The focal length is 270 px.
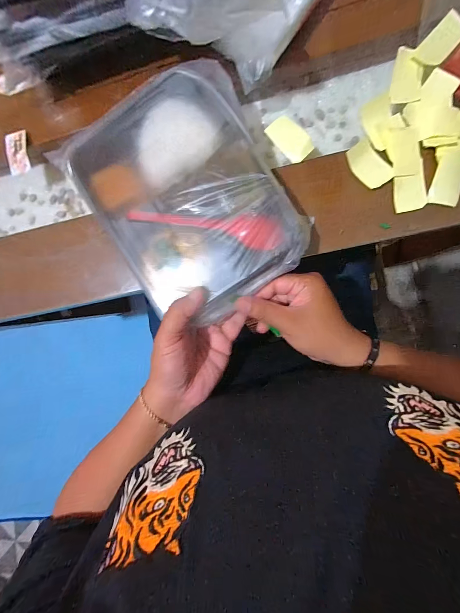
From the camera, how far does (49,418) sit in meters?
1.54

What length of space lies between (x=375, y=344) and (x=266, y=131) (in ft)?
0.85

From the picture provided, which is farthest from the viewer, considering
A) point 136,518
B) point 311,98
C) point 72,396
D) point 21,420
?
point 72,396

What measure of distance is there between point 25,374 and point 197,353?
158.9 centimetres

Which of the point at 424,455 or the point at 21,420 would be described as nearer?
the point at 424,455

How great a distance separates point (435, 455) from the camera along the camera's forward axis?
16.3 cm

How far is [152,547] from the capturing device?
5.89 inches

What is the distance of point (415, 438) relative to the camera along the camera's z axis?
173mm

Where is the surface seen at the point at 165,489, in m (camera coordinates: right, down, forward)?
(-0.042, 0.120, 0.174)

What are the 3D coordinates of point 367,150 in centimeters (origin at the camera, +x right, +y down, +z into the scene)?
(14.9, -16.9, 28.7)

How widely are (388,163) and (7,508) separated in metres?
2.01

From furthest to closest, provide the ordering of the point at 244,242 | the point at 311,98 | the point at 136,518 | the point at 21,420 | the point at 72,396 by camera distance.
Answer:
the point at 72,396, the point at 21,420, the point at 311,98, the point at 244,242, the point at 136,518

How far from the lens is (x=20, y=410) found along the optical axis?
1.41m

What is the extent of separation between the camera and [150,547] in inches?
5.88

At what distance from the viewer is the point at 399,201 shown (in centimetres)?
28.4

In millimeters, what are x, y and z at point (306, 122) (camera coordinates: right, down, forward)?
(98, -235, 339)

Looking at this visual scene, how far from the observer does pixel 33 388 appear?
1.46 metres

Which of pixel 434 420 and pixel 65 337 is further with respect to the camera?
pixel 65 337

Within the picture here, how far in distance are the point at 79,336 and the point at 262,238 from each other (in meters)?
1.67

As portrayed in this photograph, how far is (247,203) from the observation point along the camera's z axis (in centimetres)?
25.9

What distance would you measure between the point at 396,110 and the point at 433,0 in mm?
108

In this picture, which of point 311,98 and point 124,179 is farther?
point 311,98

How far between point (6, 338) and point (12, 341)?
0.124ft
